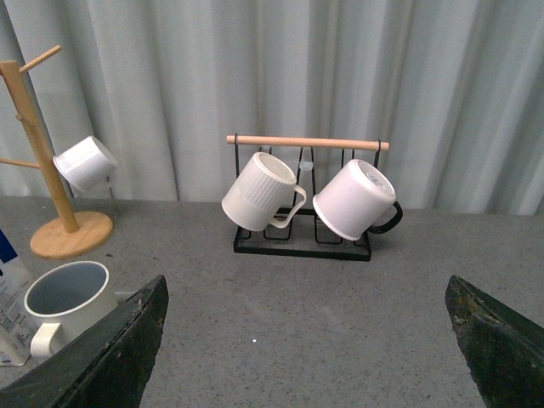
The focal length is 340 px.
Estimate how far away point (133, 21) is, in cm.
52.6
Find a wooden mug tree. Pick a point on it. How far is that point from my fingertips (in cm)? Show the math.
Where the fingertips would meet: at (299, 284), depth ~ 10.0 cm
Wooden mug tree: at (72, 234), depth ~ 59.0 cm
Forward = object depth - fingertip depth = 59.0 - 10.0 = 49.0 cm
Right of the fingertips ~ -35.9 cm
Down from the fingertips ~ 2.3 cm
Total distance = sqrt(forward**2 + right**2 + down**2) = sqrt(49.0**2 + (-35.9)**2 + 2.3**2) = 60.8 cm
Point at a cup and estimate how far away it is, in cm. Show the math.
Position in the image: (265, 184)
Edges: (244, 228), (287, 166)
Apparent size = sqrt((287 - 244)**2 + (228 - 166)**2) = 75 px
Physical size ~ 11.4 cm
Depth = focal length * physical size / apparent size = 340 * 11.4 / 75 = 51.7 cm
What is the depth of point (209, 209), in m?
0.680
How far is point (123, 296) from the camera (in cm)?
47.5
